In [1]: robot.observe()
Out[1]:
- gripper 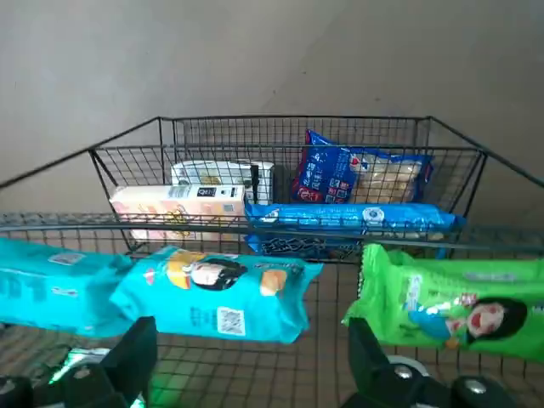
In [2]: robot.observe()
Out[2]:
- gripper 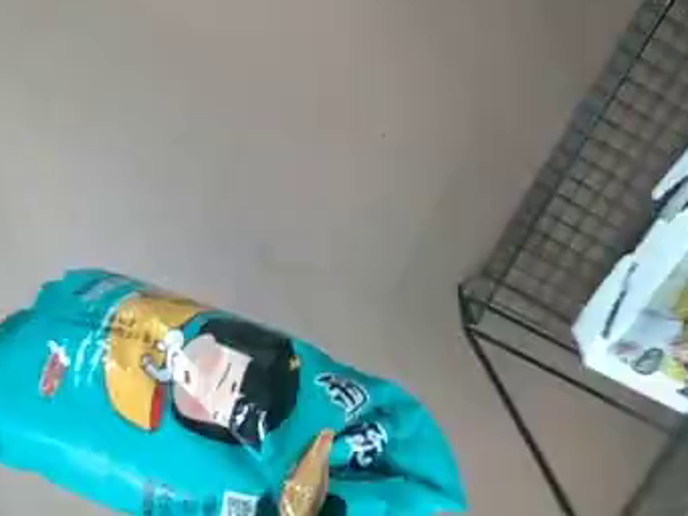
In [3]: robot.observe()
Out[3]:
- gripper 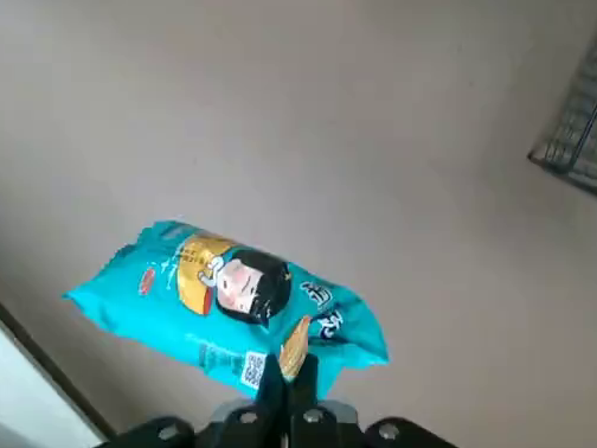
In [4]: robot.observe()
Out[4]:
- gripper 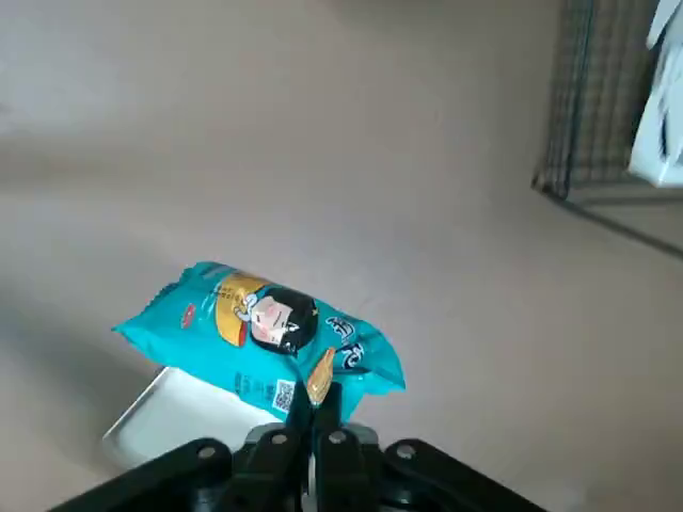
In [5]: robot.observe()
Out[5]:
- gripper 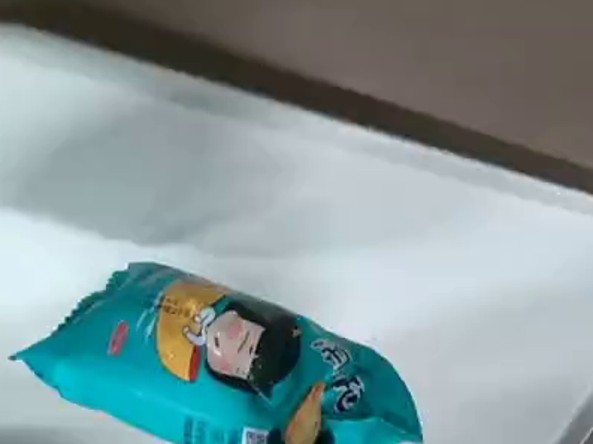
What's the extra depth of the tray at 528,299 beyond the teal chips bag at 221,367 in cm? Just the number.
14.9
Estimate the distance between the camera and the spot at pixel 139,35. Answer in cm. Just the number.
19.0
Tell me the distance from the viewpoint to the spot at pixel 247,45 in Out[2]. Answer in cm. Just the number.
46.1
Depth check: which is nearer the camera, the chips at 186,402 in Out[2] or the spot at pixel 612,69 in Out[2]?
chips at 186,402 in Out[2]
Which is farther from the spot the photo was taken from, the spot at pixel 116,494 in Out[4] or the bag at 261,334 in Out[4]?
bag at 261,334 in Out[4]
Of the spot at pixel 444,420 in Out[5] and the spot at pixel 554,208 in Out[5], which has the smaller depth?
spot at pixel 554,208 in Out[5]
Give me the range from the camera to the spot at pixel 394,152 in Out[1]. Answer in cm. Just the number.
50.8
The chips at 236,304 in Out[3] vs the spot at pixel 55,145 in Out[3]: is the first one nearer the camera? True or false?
true
